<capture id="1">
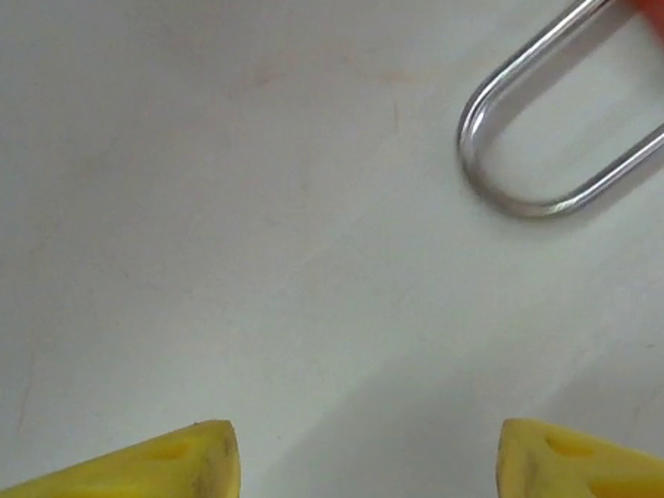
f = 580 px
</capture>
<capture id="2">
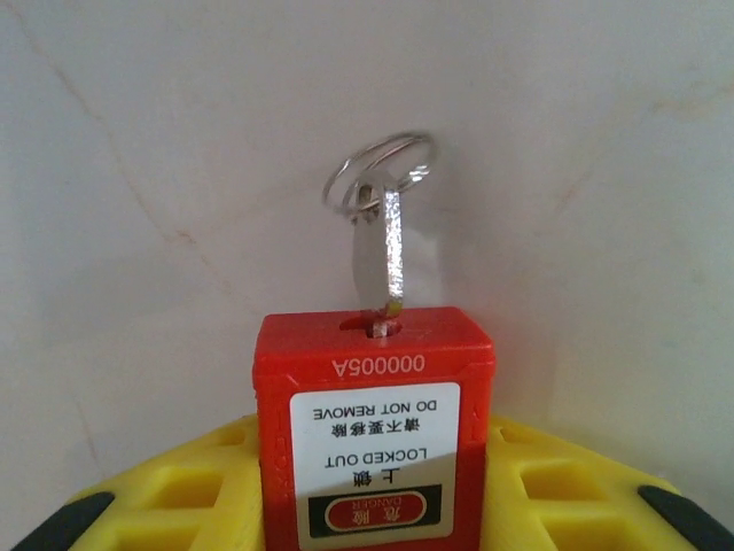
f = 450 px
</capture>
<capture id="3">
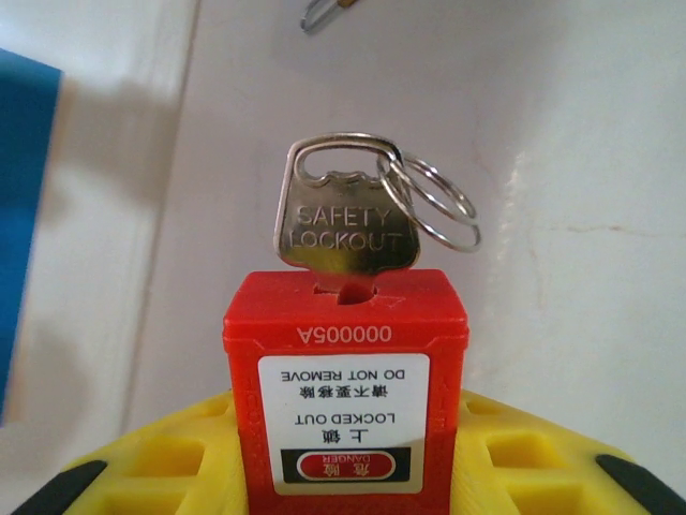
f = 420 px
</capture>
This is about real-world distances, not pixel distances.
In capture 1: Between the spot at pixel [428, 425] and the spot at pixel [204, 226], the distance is 3 inches.
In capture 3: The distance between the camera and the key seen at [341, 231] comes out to 3 inches.
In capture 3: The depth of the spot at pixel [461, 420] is 3 inches.
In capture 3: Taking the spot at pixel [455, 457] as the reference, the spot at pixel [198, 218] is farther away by 15 inches.
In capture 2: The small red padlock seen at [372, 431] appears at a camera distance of 3 inches.
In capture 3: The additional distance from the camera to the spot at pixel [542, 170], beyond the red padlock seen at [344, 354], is 5 inches.
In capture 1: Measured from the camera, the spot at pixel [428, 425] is 5 inches away.
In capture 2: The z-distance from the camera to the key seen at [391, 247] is 3 inches.
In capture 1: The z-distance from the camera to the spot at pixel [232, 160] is 5 inches.
